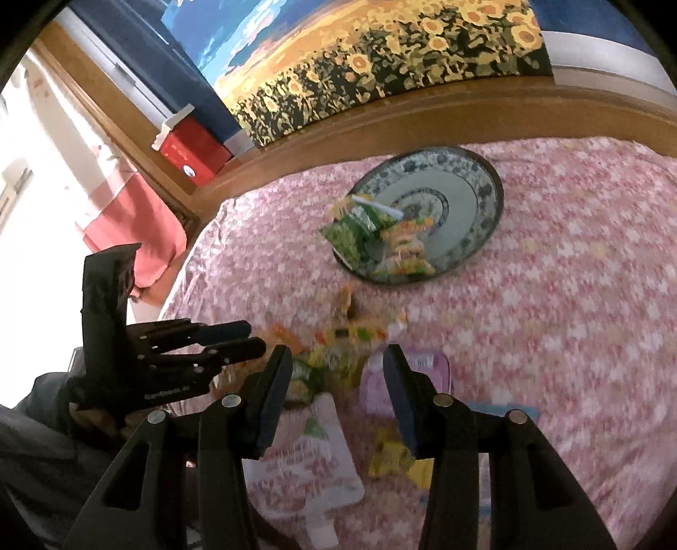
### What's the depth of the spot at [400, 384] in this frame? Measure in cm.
Somewhere near 8.8 cm.

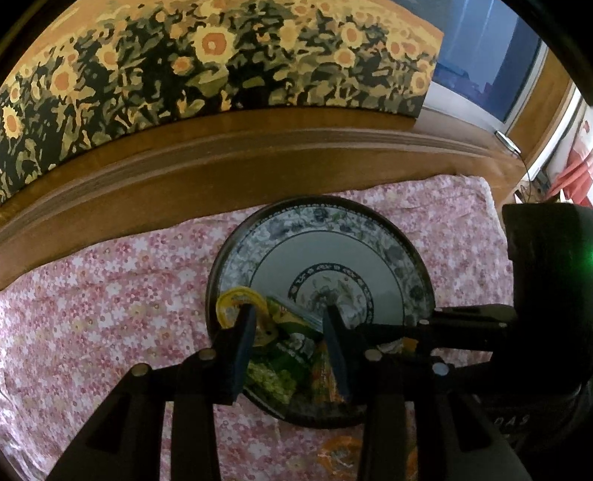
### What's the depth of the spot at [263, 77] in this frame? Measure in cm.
Somewhere near 14.0 cm.

